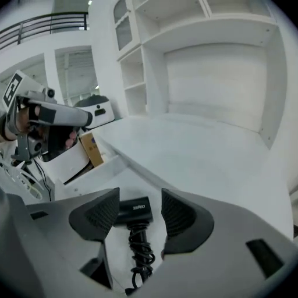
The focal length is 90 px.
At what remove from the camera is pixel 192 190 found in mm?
158

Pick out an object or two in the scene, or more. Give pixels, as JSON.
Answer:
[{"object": "black hair dryer", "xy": [135, 211]}]

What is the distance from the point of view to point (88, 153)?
0.847 meters

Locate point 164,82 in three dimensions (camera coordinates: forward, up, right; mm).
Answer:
(583, 514, 133)

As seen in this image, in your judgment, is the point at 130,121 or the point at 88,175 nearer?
the point at 88,175

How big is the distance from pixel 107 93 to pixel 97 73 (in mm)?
574

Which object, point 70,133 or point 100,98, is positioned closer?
point 70,133

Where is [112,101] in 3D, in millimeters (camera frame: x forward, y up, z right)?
(1328, 814, -616)

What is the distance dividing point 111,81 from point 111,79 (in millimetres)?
35

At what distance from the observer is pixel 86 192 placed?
10.85 inches

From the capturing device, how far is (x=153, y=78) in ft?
1.635

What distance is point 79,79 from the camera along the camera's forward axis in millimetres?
2590

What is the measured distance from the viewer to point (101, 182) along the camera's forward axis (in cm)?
31.7

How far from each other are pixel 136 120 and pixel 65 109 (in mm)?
555

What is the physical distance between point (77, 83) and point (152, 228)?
5.396 metres

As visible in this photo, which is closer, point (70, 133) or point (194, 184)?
point (70, 133)

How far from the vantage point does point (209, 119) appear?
50.3 cm

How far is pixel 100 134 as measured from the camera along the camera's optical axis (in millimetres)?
474
